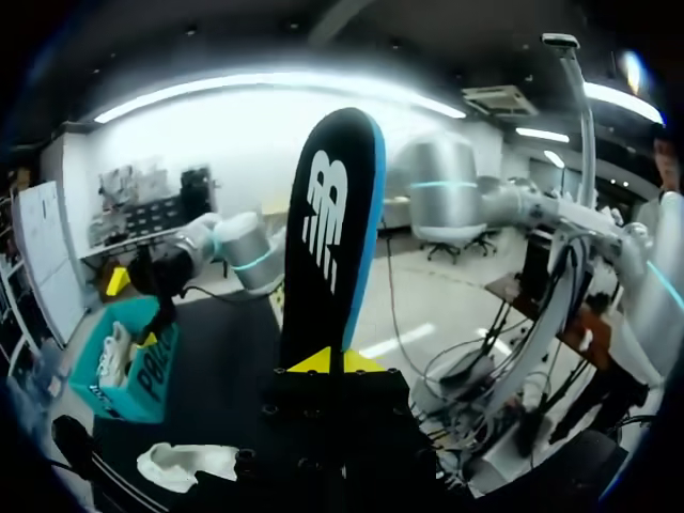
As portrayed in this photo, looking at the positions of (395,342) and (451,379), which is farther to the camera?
(395,342)

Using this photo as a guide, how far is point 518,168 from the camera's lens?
3.995m

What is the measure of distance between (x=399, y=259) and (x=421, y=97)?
2647 millimetres

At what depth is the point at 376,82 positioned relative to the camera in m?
2.432

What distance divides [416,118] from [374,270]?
2783mm

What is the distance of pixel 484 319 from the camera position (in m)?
1.813

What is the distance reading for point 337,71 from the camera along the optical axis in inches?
85.66

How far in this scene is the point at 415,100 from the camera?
2.866 meters

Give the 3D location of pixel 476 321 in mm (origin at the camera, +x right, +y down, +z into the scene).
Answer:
(1267, 556, 1801)

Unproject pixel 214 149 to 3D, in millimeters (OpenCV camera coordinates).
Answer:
(-1602, -1424, 2265)

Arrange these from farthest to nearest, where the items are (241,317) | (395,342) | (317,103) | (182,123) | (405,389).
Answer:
1. (317,103)
2. (182,123)
3. (395,342)
4. (241,317)
5. (405,389)

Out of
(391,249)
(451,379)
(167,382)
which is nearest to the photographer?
(167,382)

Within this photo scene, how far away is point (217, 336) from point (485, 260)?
362.7 cm

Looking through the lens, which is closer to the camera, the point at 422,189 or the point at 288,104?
the point at 422,189

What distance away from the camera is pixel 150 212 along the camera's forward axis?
75.50 inches

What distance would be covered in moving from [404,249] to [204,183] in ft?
9.584

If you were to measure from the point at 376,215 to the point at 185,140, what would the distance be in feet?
10.422

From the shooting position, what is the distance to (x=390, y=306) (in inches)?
82.54

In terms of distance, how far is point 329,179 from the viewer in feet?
0.389

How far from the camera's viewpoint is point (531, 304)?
2.522 feet

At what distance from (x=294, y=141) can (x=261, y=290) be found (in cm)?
279.5

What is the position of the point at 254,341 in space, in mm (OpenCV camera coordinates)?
(-272, 250, 645)

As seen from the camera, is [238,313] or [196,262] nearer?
[196,262]
